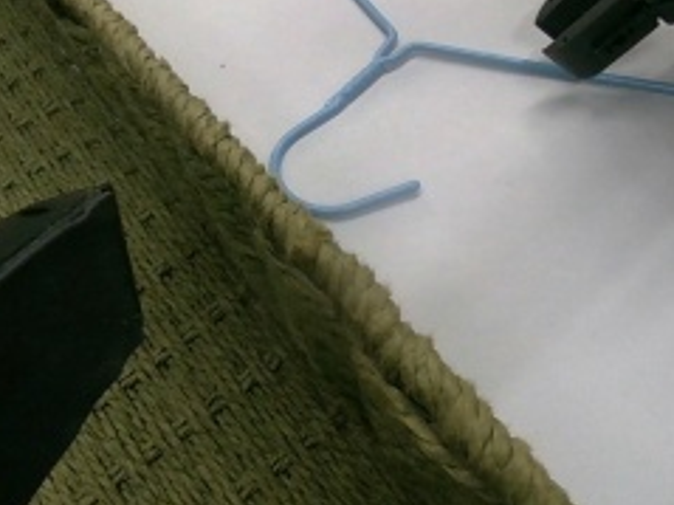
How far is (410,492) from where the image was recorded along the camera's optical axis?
6.83 inches

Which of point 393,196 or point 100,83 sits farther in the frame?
point 100,83

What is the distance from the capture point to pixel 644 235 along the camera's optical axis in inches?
8.76

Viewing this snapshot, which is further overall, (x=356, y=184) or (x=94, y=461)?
(x=356, y=184)

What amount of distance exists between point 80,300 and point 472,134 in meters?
0.20

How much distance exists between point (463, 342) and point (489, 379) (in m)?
0.01

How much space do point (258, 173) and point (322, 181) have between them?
5.96 inches

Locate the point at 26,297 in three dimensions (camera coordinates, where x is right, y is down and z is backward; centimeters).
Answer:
(-3.3, 0.5, -6.9)

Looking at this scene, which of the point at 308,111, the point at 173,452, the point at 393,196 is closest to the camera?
the point at 173,452

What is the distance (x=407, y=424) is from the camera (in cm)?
7.6

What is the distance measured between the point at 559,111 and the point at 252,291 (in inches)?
5.95

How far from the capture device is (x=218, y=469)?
185 mm

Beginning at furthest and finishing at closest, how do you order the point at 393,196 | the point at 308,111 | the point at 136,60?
the point at 308,111
the point at 393,196
the point at 136,60

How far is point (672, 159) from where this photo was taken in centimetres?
24.0

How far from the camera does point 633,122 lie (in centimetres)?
25.1

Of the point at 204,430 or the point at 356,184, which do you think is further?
the point at 356,184

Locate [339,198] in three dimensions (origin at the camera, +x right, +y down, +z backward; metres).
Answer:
(0.002, -0.021, -0.240)

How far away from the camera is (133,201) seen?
0.784 feet

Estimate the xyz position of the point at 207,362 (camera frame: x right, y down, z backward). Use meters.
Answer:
(-0.042, 0.036, -0.204)

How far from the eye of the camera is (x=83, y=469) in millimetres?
188

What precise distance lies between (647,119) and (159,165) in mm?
203

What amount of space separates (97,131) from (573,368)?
205 mm

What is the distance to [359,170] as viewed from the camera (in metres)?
0.25
